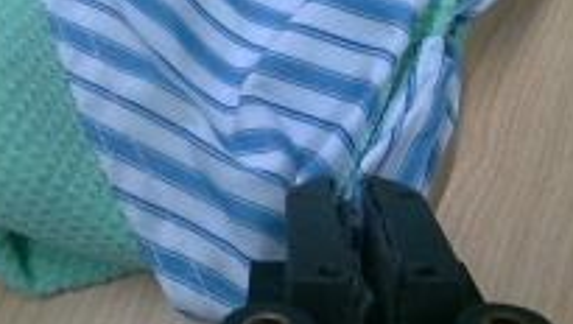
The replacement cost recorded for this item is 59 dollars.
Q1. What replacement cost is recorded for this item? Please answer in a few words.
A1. 59 dollars

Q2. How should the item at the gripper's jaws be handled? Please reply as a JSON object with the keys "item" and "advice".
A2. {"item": "striped fabric", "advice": "Hold it firmly near the edge and lift it slowly so that it does not slip or snag."}

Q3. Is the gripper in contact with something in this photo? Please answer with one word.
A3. Yes

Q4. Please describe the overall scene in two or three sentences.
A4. A black gripper at the bottom of the view holds the edge of a white fabric with blue stripes. Green textured fabric lies to the left and also shows along a fold near the jaws. The fabric rests on a light surface with a wood-like grain.

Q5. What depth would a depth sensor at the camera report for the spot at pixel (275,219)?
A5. 11.0 cm.

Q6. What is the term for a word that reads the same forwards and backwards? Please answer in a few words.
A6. A palindrome

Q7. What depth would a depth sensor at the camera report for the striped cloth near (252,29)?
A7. 13.9 cm.

